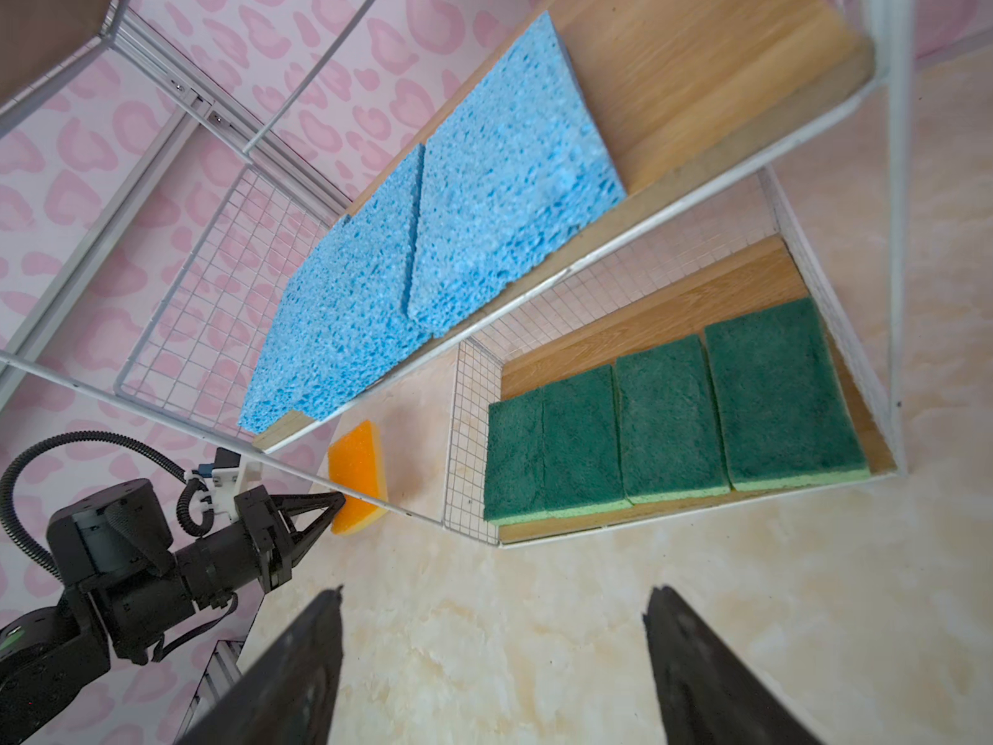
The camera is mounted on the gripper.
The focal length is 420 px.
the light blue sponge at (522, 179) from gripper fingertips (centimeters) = 11.1
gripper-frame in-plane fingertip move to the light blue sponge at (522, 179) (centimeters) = right 1.1, up 8.0
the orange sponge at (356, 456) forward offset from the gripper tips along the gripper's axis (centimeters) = 34.9
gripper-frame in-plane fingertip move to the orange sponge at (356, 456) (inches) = left 6.3, down 8.8
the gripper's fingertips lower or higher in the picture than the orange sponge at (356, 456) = lower
